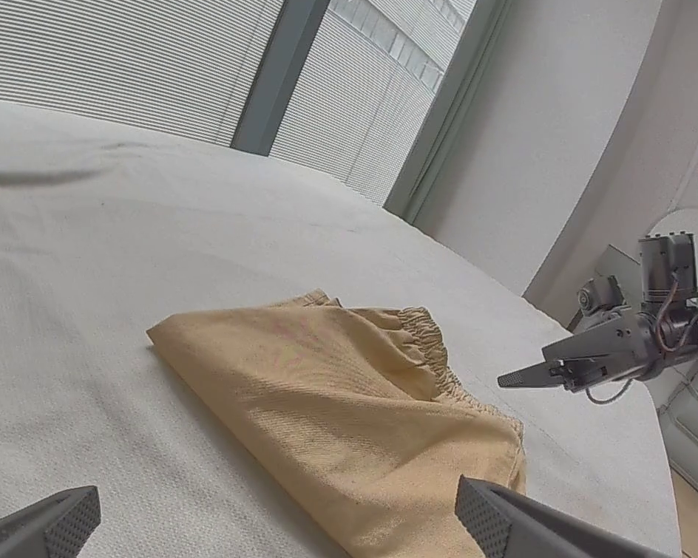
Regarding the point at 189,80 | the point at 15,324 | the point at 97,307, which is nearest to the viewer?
the point at 15,324

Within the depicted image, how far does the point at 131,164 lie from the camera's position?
59.0cm

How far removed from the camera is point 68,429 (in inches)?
6.09

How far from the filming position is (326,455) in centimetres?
19.6

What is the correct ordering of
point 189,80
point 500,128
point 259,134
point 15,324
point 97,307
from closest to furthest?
1. point 15,324
2. point 97,307
3. point 189,80
4. point 259,134
5. point 500,128

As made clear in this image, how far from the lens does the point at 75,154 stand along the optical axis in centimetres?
51.0

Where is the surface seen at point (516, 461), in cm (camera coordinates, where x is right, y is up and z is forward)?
(12.4, -12.8, 25.4)

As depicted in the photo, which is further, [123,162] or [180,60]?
[180,60]

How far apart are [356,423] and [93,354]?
6.76 inches

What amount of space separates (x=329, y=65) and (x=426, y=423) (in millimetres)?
1551

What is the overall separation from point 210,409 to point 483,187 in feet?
6.77

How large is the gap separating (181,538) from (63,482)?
2.45 inches

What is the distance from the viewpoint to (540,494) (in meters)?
0.30

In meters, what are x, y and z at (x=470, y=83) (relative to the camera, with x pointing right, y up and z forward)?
(0.666, 1.018, 1.909)

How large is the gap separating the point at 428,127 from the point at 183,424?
2042 mm

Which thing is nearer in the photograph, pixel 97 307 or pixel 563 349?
pixel 97 307

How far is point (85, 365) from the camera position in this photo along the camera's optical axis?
194 mm

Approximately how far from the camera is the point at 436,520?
0.18 m

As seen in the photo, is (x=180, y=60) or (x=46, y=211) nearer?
(x=46, y=211)

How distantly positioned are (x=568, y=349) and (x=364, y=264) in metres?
0.39

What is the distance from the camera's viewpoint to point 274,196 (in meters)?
0.82

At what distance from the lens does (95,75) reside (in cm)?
88.6

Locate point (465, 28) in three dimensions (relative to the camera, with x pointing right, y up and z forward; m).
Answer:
(0.645, 1.286, 1.799)
